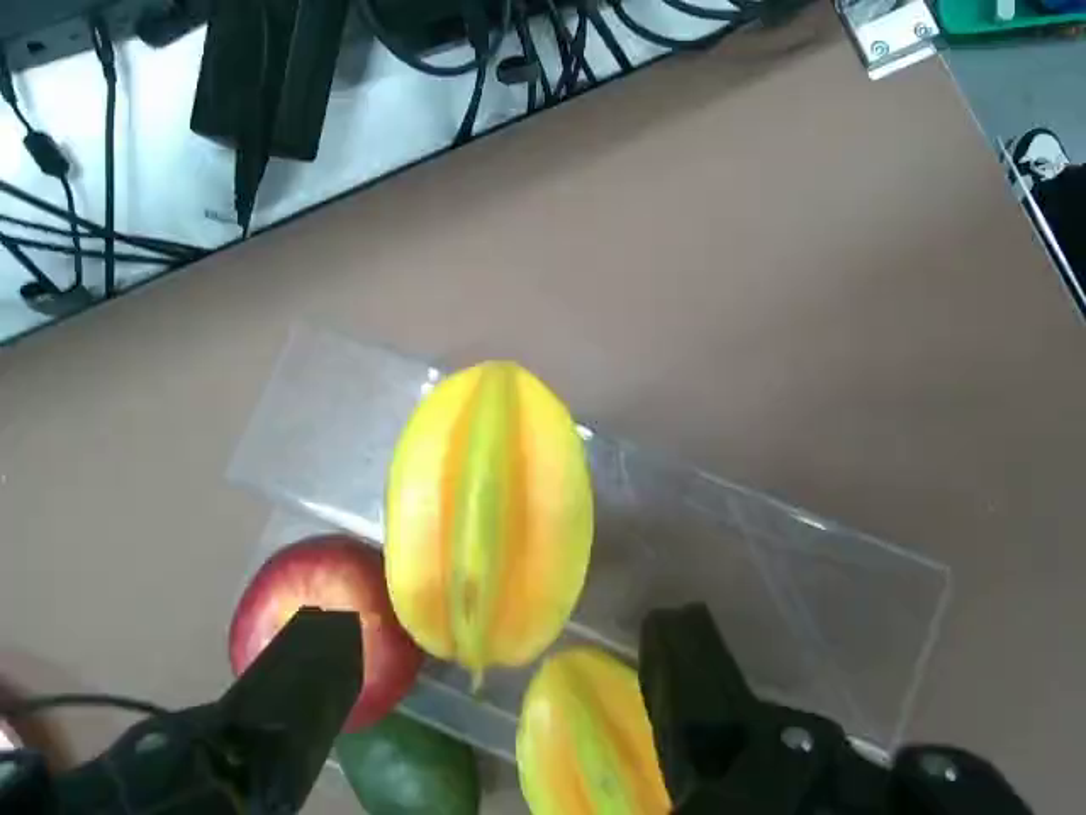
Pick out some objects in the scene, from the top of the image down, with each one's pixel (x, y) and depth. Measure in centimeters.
black power adapter: [267, 72]; 38.7 cm
yellow star fruit: [489, 518]; 19.9 cm
red apple: [324, 571]; 25.6 cm
clear plastic container: [820, 615]; 25.6 cm
green avocado: [399, 764]; 31.9 cm

